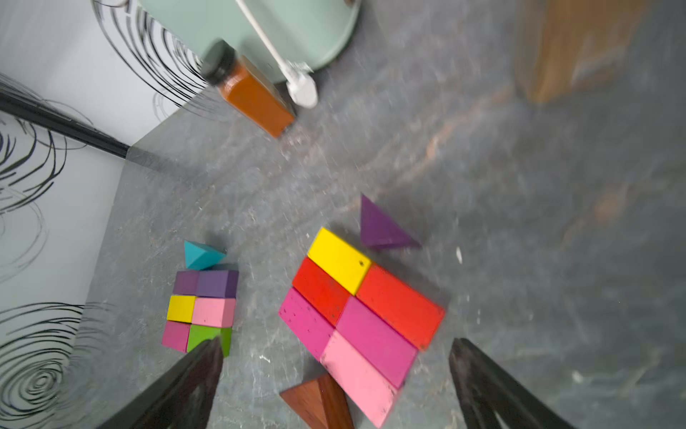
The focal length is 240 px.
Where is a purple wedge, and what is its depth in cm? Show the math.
Location: (379, 226)
Endpoints: (366, 246), (392, 218)
Span in pixels = √((392 - 366)² + (246 - 218)²) = 38 px
Actual span ≈ 2.8 cm
Distance from the camera = focal length · actual span / span in pixels = 240 · 2.8 / 38 = 17.7 cm
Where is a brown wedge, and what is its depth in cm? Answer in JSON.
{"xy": [319, 403], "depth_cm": 17.4}
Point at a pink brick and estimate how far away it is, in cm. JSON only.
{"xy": [360, 374], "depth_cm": 17.9}
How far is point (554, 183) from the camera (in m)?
0.16
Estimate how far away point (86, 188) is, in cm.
63.3
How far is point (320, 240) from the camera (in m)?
0.23
